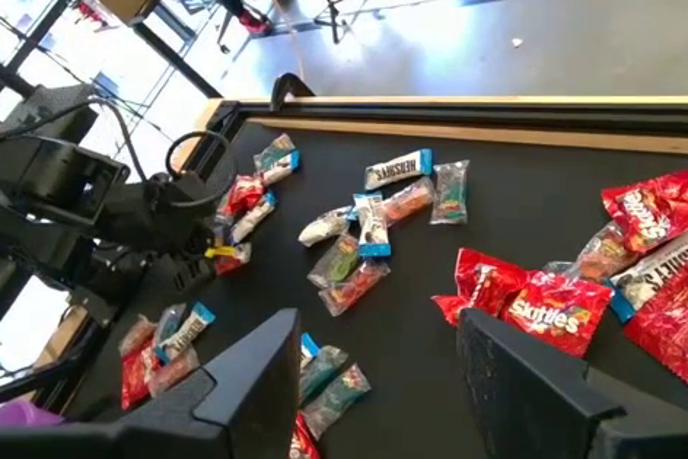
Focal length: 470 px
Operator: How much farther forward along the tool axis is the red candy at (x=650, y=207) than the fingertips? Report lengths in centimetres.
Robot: Around 24.6cm to go.
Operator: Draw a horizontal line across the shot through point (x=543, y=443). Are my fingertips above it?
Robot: Yes.
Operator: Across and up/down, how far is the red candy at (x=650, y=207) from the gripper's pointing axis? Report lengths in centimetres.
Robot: The gripper should go 22.3cm to the right and 4.2cm down.
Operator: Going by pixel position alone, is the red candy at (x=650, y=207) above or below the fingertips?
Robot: The red candy at (x=650, y=207) appears above the fingertips in the frame.
